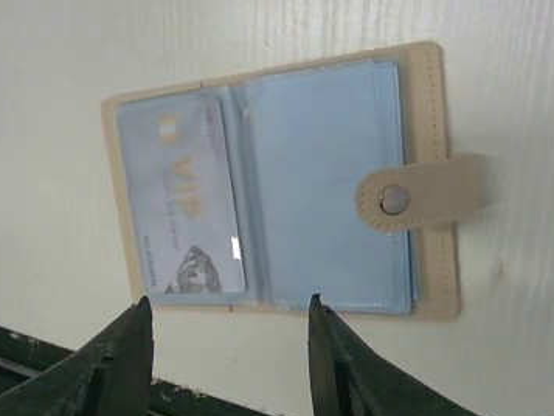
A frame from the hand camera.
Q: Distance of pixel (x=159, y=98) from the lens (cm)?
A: 27.3 cm
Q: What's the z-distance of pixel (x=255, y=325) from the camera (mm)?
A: 277 mm
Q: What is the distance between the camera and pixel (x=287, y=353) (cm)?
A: 27.1 cm
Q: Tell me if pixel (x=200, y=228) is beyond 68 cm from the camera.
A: no
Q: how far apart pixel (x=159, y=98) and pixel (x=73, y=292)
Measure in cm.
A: 12.6 cm
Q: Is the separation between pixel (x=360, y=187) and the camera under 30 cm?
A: yes
